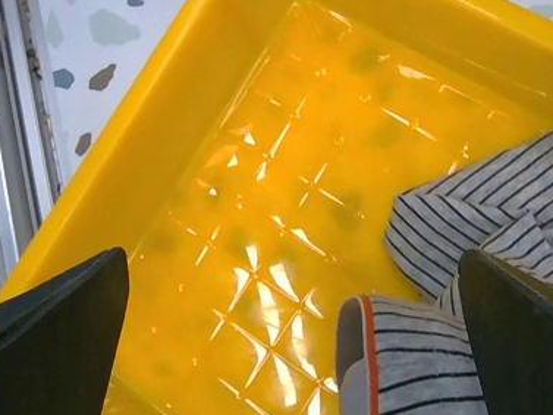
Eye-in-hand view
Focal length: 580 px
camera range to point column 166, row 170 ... 28.5 centimetres
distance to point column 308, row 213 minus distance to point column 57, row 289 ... 16.7 centimetres
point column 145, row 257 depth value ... 29.9 centimetres
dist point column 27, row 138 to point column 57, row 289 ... 24.6 centimetres
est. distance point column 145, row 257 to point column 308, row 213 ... 8.7 centimetres
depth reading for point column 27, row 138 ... 33.3 centimetres
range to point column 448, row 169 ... 26.7 centimetres
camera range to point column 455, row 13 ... 22.5 centimetres
